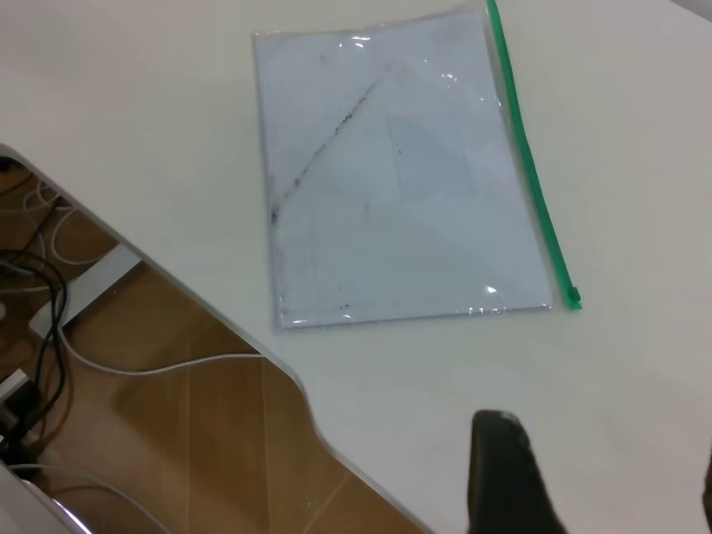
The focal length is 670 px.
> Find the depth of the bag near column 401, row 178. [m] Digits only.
0.582
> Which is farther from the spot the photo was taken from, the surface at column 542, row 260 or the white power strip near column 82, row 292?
white power strip near column 82, row 292
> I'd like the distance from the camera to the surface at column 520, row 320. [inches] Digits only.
20.5
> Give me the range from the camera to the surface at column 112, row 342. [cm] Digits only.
143.7
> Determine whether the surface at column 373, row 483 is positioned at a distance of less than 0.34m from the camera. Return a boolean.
False
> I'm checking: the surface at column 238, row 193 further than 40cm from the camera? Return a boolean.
True
